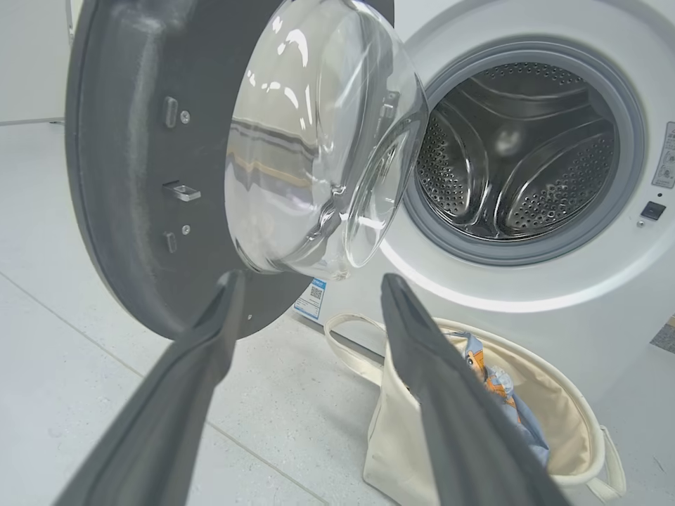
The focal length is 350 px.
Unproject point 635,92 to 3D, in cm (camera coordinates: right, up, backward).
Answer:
(36.7, 19.8, -41.6)

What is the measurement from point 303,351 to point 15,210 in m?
0.994

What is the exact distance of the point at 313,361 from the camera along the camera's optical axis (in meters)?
0.753

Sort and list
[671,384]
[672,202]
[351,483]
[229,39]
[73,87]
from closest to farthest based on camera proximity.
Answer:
[73,87] < [229,39] < [672,202] < [351,483] < [671,384]

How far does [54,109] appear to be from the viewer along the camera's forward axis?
1513 millimetres

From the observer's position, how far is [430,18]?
1.521 ft

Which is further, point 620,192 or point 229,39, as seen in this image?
point 620,192

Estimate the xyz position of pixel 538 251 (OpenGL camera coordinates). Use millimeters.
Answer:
(313, 2, -546)

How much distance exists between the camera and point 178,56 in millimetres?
165

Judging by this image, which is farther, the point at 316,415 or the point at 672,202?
the point at 316,415

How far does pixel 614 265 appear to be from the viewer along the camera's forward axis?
503 mm

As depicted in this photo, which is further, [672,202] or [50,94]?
[50,94]

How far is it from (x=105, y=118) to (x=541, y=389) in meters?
0.663

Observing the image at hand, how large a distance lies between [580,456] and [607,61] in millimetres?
498

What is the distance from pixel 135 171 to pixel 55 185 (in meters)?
1.333

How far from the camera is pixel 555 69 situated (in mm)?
446

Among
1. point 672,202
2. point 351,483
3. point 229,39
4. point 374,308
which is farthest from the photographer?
point 374,308

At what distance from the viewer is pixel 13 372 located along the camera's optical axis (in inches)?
22.96

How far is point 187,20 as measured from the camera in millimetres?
161

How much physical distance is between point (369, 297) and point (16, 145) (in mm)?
1666

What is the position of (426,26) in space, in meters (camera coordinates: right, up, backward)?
(0.124, 0.317, -0.471)

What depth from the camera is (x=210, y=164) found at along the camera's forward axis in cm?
21.0

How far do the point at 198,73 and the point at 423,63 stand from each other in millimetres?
421
